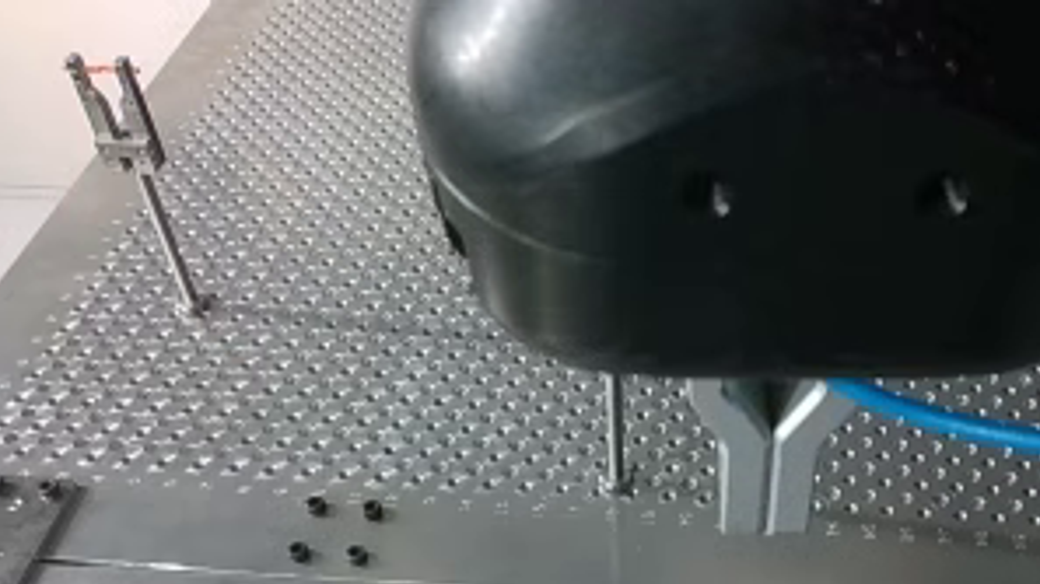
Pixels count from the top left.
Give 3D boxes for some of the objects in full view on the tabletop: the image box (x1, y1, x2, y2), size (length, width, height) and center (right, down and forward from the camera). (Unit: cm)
thin metal rod: [602, 374, 630, 493]; [1.8, 1.0, 6.5]; [5.2, 7.9, 56.3] cm

